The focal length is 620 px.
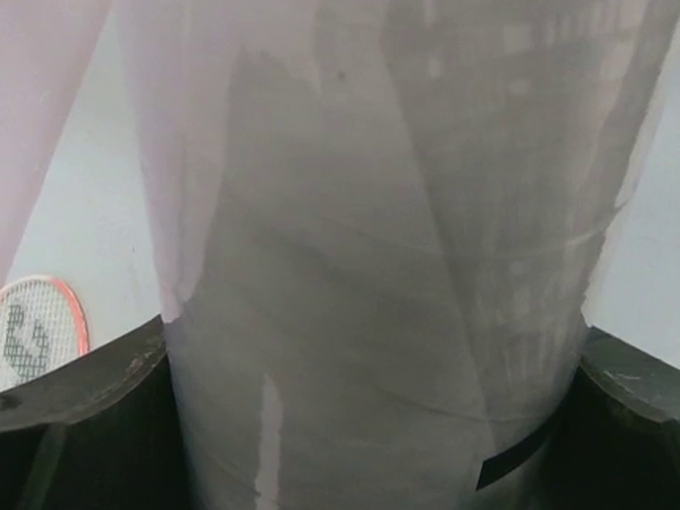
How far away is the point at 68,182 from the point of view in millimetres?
628

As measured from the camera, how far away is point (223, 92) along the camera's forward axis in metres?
0.061

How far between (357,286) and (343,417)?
1.9 cm

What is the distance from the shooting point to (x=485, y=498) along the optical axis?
3.53 inches

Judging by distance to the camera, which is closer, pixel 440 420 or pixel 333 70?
pixel 333 70

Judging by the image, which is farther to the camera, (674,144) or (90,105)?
(90,105)

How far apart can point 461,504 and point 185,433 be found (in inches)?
1.72

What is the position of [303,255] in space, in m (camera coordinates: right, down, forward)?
(-0.004, 0.000, 0.066)

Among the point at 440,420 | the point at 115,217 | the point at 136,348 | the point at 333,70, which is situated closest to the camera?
the point at 333,70

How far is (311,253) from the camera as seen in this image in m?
0.065

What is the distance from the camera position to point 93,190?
59.6 centimetres

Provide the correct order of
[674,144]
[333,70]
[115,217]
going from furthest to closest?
[115,217], [674,144], [333,70]

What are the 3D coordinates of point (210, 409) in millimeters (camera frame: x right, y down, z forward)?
(-18, 21, 88)

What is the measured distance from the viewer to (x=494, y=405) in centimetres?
7.9

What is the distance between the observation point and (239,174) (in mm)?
64

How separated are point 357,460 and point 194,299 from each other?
29 millimetres

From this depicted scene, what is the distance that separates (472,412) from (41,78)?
0.666 m

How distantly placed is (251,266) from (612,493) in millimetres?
54

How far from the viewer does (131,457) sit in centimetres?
8.4

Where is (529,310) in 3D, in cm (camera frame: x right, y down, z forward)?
(2.3, 0.7, 7.3)

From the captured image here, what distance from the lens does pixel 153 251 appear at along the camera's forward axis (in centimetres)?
52.3

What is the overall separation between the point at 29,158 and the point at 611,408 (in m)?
0.688

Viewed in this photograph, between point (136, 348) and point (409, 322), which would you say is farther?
point (136, 348)
